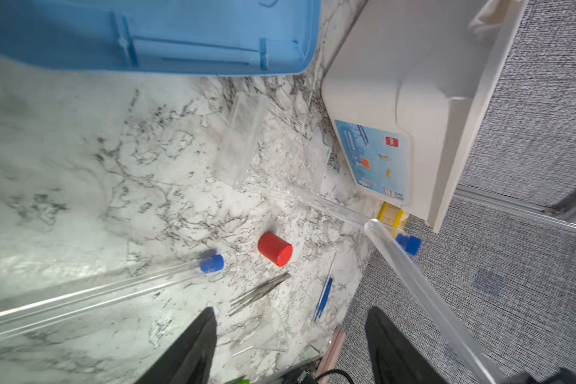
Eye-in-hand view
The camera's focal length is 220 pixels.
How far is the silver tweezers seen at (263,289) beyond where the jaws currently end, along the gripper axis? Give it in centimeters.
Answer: 16.4 cm.
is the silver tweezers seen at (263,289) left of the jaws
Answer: Yes.
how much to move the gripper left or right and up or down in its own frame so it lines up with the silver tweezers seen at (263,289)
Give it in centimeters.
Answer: Left 3.6 cm, then down 16.5 cm.
